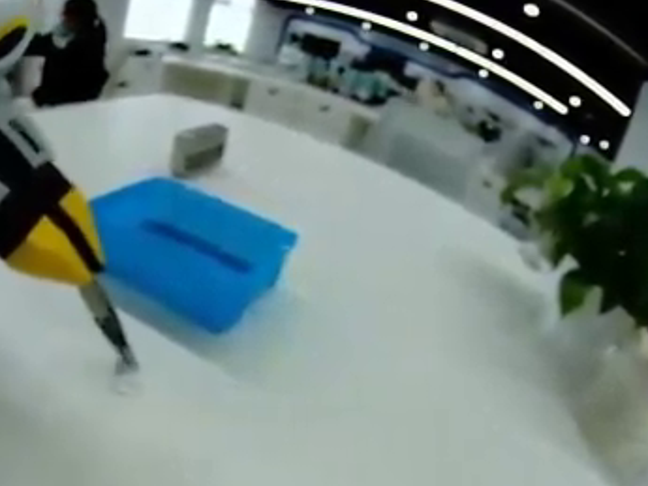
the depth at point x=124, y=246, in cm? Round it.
30
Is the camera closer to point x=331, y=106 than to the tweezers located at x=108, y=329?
no
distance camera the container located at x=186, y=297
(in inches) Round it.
11
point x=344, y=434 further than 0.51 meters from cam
no
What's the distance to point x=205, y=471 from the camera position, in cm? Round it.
19
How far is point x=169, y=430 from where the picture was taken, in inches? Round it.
8
